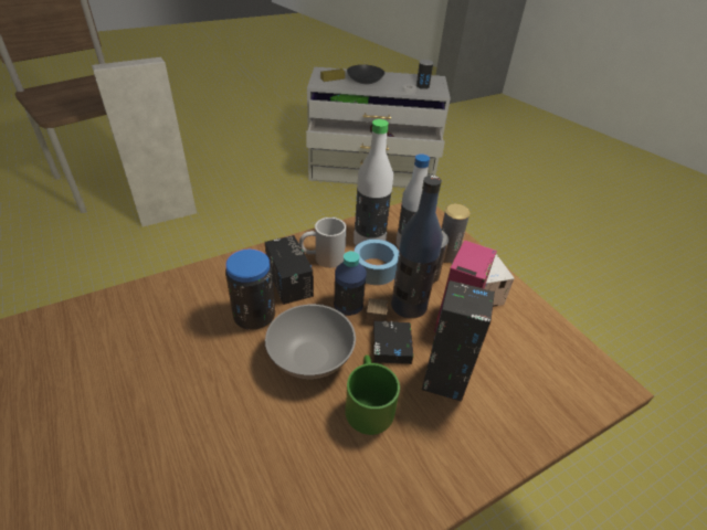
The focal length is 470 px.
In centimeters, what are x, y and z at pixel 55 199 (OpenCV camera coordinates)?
(-146.5, -32.3, 232.6)

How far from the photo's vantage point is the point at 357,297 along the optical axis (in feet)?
3.031

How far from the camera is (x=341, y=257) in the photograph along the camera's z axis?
1054 mm

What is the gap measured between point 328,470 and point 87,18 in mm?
2372

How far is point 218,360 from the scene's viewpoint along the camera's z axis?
0.856 m

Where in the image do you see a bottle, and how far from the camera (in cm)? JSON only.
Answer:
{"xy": [349, 285], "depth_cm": 89.6}

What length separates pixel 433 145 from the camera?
2.152 meters

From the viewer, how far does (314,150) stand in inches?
95.70

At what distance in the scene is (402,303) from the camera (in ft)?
3.064

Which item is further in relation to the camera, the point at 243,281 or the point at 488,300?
the point at 243,281

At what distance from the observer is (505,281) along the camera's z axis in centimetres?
94.3

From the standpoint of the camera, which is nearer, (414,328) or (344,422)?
(344,422)

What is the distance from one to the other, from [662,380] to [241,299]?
1.596 metres

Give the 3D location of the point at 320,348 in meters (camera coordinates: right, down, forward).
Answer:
(-0.061, 0.156, 0.883)

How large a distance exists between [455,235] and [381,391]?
1.296 ft

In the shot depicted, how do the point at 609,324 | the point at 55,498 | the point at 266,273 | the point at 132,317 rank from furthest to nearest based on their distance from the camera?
the point at 609,324, the point at 132,317, the point at 266,273, the point at 55,498

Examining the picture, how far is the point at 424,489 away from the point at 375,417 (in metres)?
0.125

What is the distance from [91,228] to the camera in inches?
85.60

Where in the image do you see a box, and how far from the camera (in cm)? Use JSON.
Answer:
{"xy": [289, 269], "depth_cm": 93.3}
